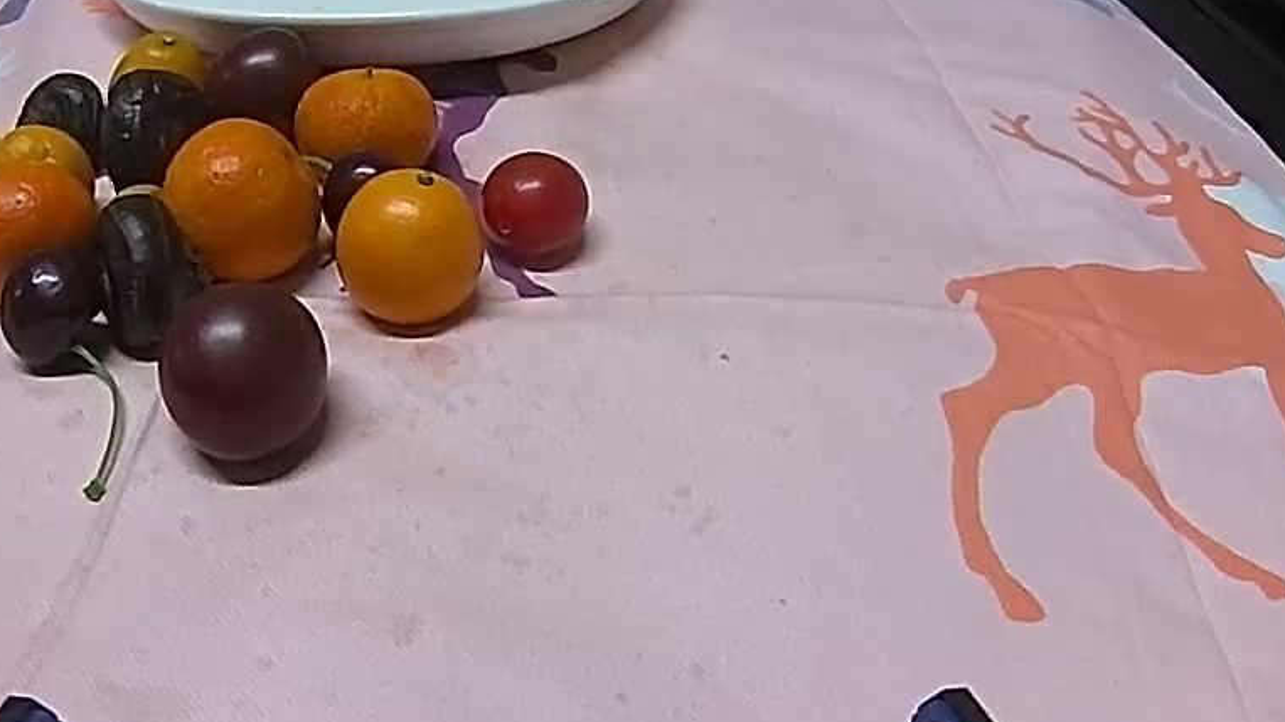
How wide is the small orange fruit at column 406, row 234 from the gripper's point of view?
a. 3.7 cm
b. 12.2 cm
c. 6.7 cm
a
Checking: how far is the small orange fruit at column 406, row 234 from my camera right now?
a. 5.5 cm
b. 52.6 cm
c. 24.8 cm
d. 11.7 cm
c
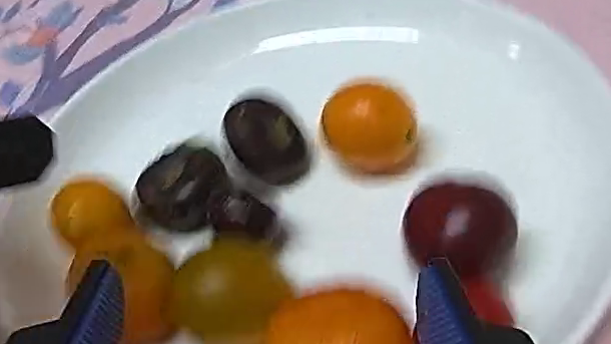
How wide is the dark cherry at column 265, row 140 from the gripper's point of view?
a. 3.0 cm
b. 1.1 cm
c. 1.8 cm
a
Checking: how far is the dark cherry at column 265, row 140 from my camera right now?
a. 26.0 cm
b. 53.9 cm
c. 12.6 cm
a
